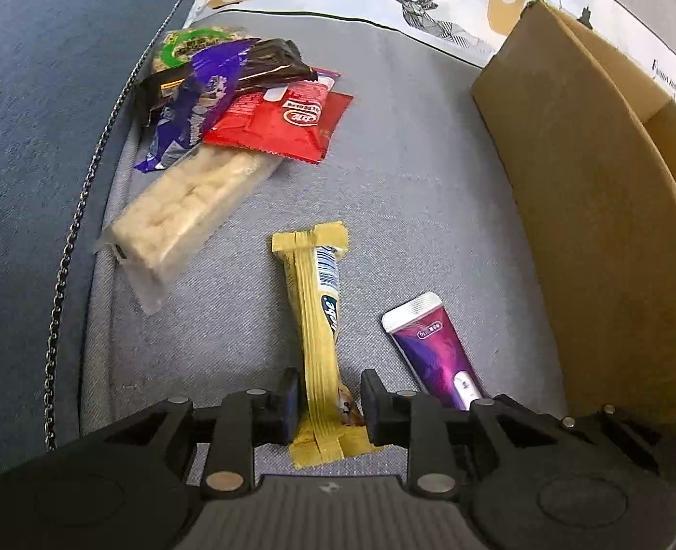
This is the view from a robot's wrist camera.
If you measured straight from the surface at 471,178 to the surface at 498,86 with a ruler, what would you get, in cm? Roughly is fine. 11
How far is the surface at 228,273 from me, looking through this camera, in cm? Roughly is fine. 18
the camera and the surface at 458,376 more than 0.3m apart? No
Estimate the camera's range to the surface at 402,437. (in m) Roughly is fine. 0.10
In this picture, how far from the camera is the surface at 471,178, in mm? 258
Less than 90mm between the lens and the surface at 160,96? No
